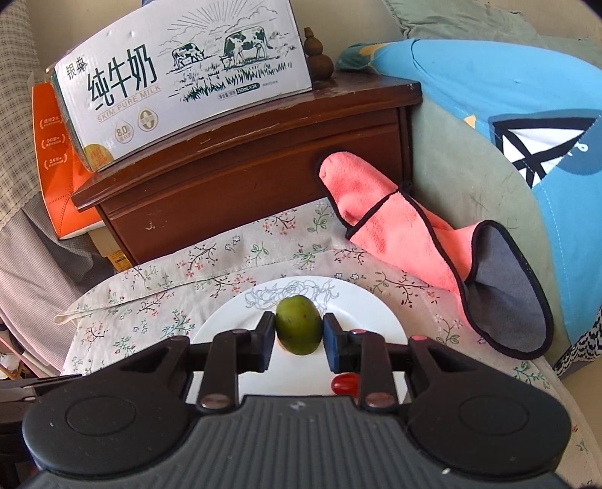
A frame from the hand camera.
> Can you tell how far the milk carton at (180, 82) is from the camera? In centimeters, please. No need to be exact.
29cm
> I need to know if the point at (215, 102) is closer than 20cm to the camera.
no
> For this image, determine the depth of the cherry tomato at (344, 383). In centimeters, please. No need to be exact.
20cm
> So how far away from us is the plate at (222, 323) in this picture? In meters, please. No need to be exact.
0.28m
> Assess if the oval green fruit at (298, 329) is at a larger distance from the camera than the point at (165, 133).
no
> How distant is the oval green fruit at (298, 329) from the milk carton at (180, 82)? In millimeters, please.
343mm
